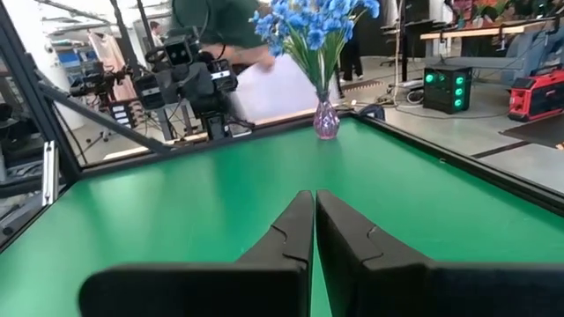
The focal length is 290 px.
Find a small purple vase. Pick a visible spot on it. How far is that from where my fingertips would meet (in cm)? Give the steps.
Where the fingertips would meet: at (308, 205), depth ≈ 10.9 cm
Small purple vase: at (326, 119), depth ≈ 65.1 cm
Forward = object depth - fingertip depth = 65.1 - 10.9 = 54.2 cm
Right of the fingertips ≈ 9.3 cm
Down from the fingertips ≈ -10.3 cm
Straight-line distance = sqrt(forward^2 + right^2 + down^2) = sqrt(54.2^2 + 9.3^2 + (-10.3)^2) = 55.9 cm
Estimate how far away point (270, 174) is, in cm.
52.5
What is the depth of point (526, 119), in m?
2.525
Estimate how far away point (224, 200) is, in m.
0.460
